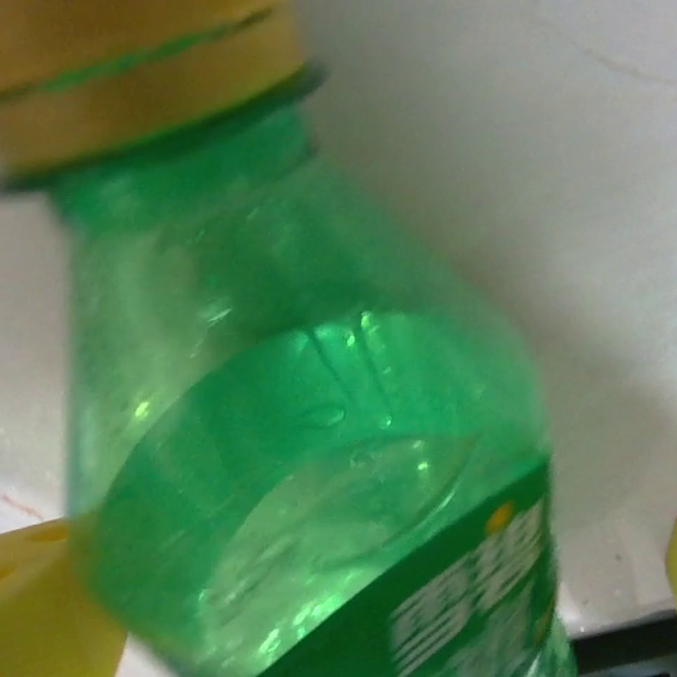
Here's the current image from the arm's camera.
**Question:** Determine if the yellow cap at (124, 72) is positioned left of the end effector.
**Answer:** yep

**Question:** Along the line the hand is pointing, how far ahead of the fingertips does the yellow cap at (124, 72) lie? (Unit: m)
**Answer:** Looking down the gripper's axis, the fingertips are behind the yellow cap at (124, 72) by 0.012 metres.

